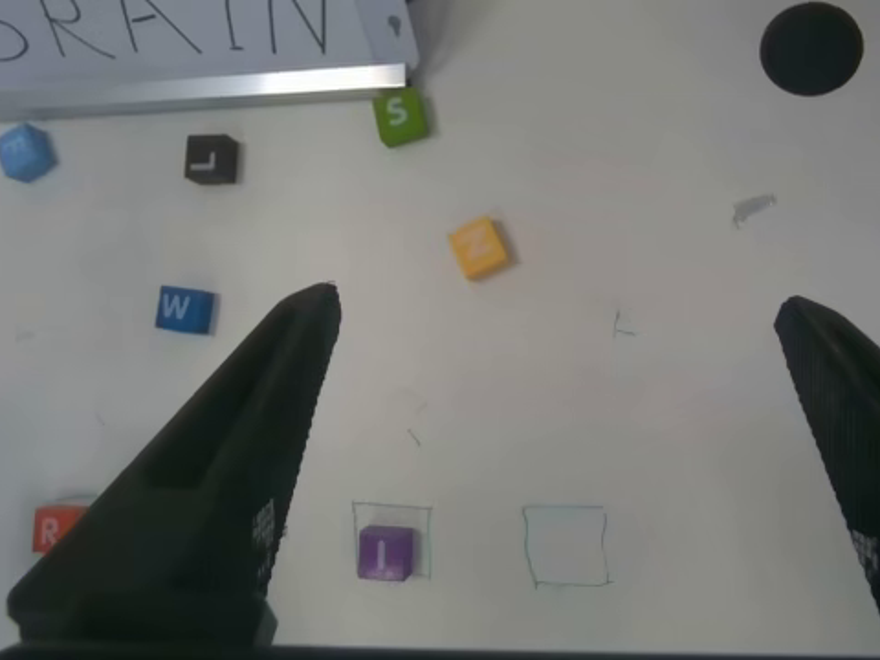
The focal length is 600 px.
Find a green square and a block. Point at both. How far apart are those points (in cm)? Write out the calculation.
Green square: pixel (398, 109), depth ≈ 37.8 cm
Block: pixel (24, 149), depth ≈ 41.9 cm
Gap across the image ≈ 27.5 cm
Depth gap = 41.9 - 37.8 = 4.1 cm
Distance = √(gap across the image² + depth gap²) = √(27.5² + 4.1²) = 27.8 cm
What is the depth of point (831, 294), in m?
0.348
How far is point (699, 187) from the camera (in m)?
0.364
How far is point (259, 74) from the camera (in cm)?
39.4
